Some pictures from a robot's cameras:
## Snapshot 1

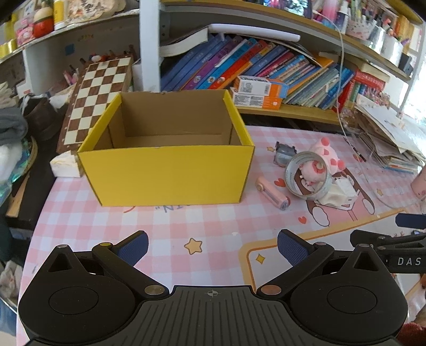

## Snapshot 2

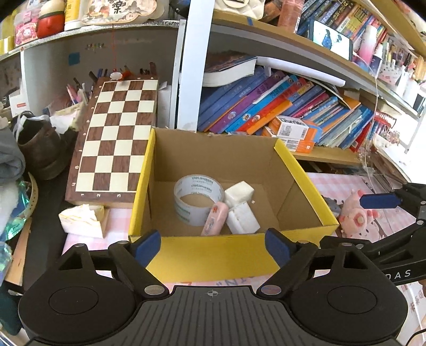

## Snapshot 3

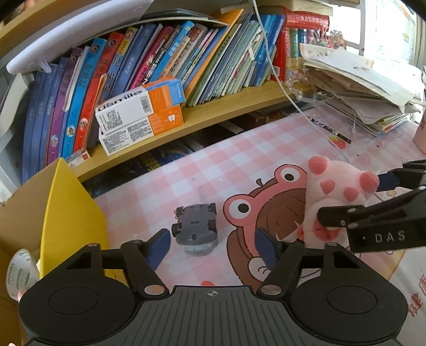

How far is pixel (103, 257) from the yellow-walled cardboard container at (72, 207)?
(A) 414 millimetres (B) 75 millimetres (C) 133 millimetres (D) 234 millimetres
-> C
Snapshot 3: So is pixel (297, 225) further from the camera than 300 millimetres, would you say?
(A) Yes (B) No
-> B
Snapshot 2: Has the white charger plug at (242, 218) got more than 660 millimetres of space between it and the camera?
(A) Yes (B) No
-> B
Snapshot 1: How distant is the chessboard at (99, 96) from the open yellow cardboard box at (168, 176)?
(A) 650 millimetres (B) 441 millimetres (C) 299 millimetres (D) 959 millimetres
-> C
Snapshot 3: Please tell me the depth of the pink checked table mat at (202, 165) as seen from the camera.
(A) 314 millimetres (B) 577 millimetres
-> A
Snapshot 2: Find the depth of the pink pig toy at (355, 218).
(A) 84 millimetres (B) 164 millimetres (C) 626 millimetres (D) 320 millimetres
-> D
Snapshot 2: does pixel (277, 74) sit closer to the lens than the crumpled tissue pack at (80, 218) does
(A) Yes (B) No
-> B
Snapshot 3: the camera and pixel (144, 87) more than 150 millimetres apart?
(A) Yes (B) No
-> A
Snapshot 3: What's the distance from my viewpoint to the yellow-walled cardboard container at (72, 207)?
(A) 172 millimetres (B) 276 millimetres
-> A
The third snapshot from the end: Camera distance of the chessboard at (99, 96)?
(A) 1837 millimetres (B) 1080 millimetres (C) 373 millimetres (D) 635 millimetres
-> C
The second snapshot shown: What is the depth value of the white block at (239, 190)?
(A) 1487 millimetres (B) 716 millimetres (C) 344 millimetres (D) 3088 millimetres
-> C
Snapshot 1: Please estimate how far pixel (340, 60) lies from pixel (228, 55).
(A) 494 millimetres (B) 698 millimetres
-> A
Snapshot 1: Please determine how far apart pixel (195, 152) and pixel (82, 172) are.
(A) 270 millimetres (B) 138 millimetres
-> A
